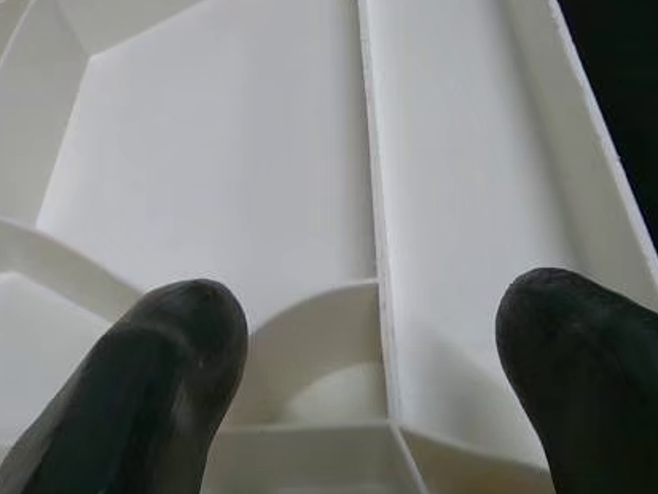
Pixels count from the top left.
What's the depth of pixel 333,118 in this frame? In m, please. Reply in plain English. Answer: Pixel 333,118 is at a depth of 0.183 meters.
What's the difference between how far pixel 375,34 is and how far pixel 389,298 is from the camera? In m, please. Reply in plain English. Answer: From the camera, pixel 375,34 is more distant than pixel 389,298 by 0.073 meters.
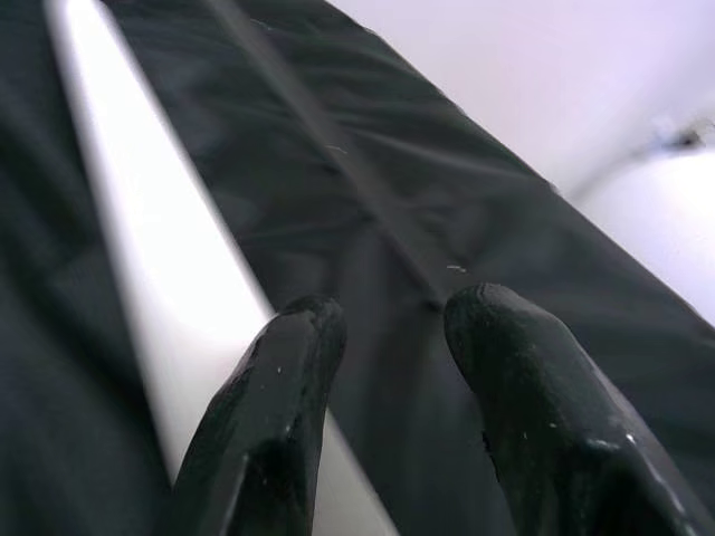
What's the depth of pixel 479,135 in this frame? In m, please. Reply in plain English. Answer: Pixel 479,135 is at a depth of 0.227 meters.
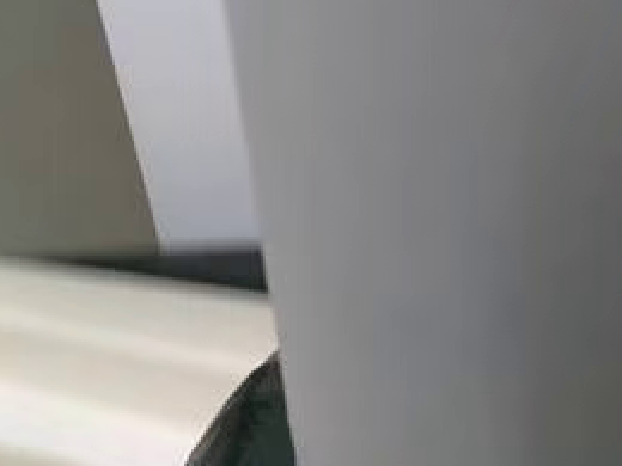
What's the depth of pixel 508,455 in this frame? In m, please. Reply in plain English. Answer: Pixel 508,455 is at a depth of 0.053 meters.
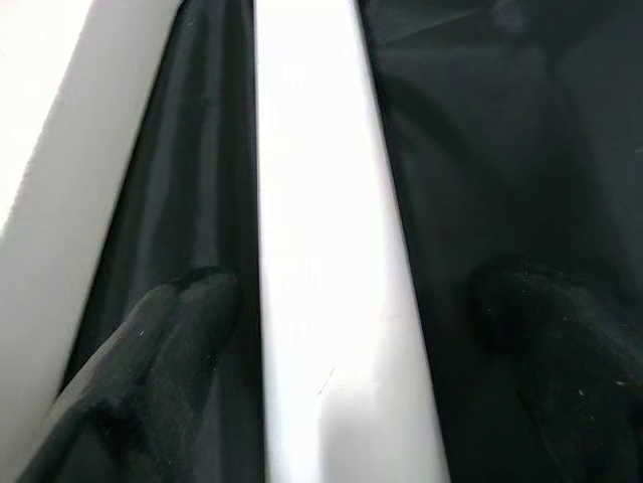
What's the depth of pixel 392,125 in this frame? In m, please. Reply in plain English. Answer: Pixel 392,125 is at a depth of 0.128 meters.
